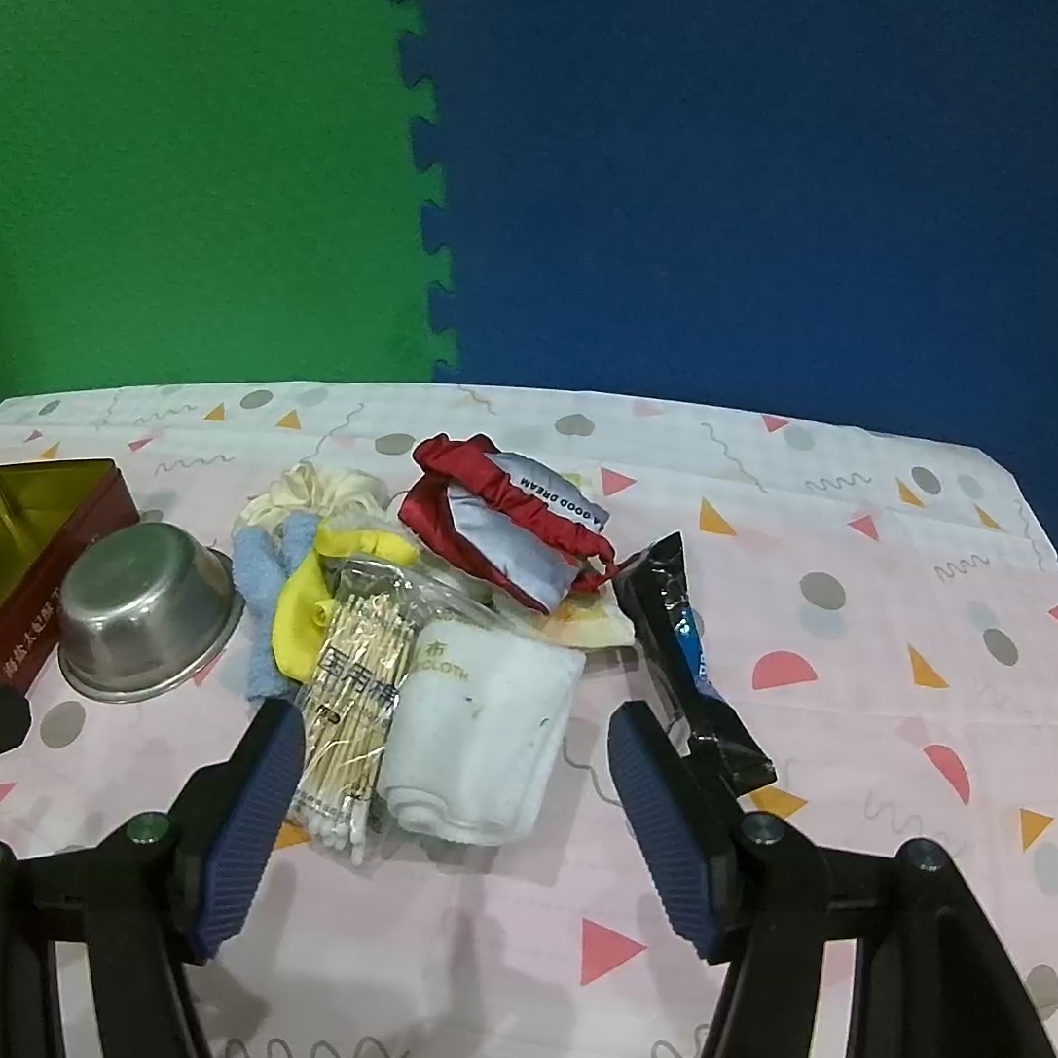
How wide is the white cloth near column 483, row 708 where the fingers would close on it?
2.3 in
